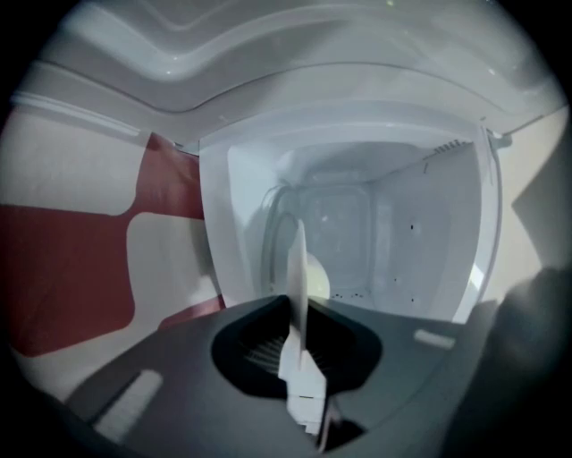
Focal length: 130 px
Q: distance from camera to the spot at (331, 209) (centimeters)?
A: Depth: 31.9 cm.
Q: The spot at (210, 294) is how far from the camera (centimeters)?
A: Maybe 11.0 cm.
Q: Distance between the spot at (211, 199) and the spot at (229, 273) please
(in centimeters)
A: It comes to 5.7 cm.
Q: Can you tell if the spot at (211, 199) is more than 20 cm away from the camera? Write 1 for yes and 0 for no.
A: 0
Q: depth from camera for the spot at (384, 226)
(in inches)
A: Its depth is about 9.8 in.
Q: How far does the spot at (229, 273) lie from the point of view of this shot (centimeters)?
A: Close to 9.7 cm.
